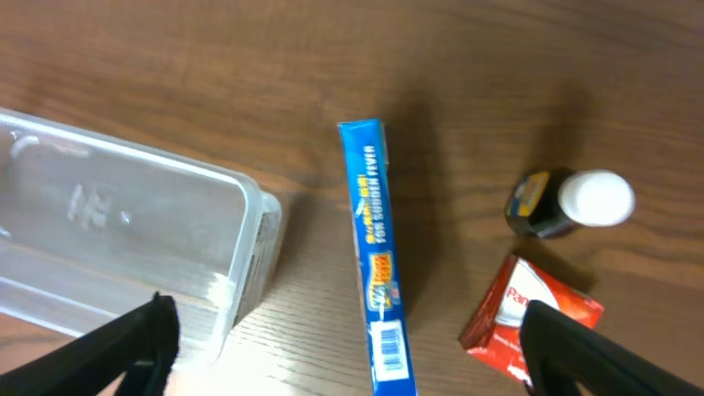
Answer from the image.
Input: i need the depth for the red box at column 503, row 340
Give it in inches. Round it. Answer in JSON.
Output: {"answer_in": 10}
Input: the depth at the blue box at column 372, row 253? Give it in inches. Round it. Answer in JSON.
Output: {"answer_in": 8}
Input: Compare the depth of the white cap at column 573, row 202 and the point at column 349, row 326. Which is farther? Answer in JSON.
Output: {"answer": "point at column 349, row 326"}
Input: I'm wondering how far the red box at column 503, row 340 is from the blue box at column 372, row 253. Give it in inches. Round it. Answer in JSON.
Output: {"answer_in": 5}
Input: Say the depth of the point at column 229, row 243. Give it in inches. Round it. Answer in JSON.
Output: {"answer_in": 13}
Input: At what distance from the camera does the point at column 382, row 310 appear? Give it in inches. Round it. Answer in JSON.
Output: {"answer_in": 8}
